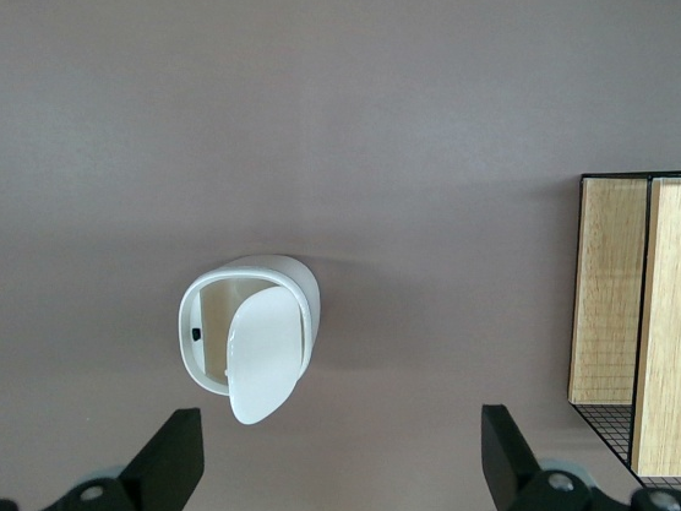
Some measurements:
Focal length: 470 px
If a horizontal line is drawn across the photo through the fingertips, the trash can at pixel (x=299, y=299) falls above it.
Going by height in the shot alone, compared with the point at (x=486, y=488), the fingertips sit higher.
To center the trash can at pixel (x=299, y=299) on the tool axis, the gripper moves 7 cm to the left and 5 cm down.
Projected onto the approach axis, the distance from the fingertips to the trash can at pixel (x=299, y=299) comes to 31 cm.
